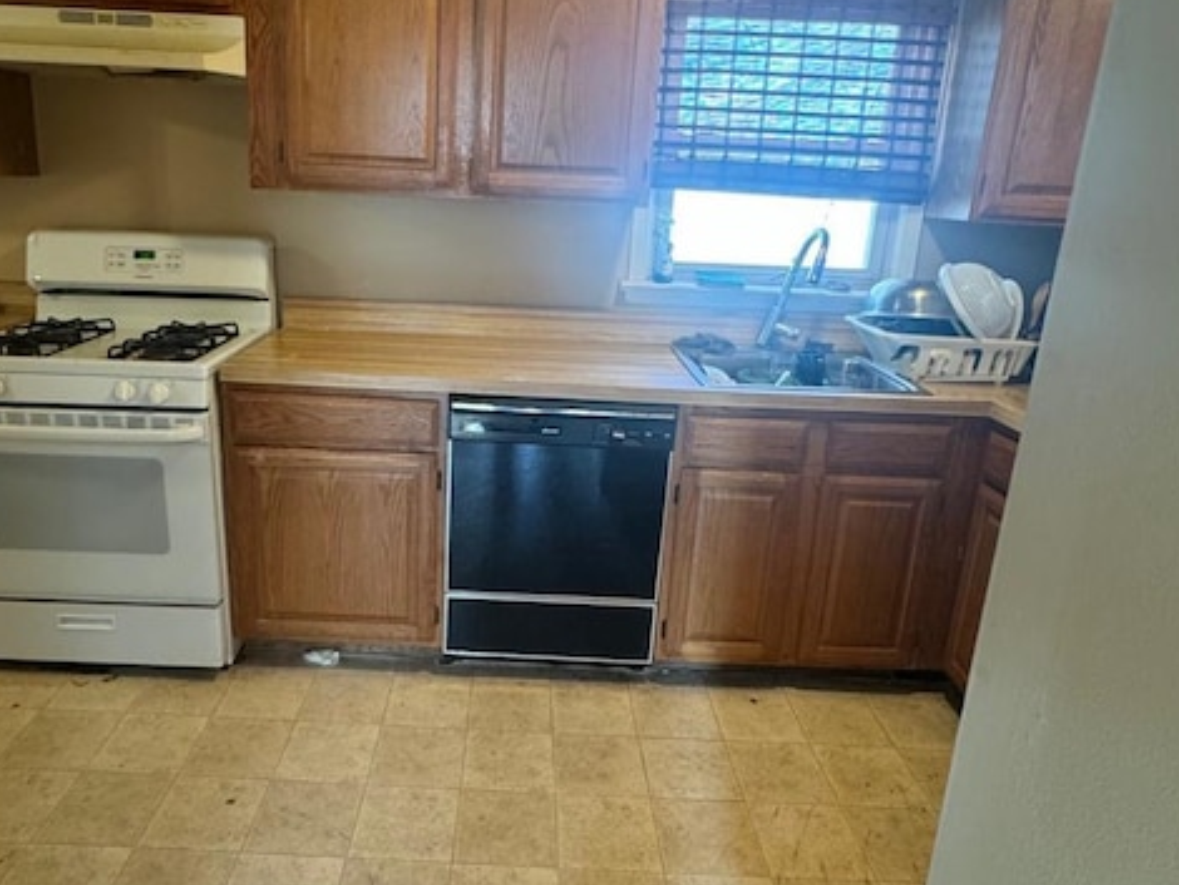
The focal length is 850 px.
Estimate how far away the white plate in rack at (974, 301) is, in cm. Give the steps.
Opposite edges: (960, 263), (1001, 341)
Real size ~ 26.9 cm
Apparent size = sqrt((1001 - 960)**2 + (341 - 263)**2) = 88 px
Depth = focal length * real size / apparent size = 850 * 26.9 / 88 = 259.8 cm
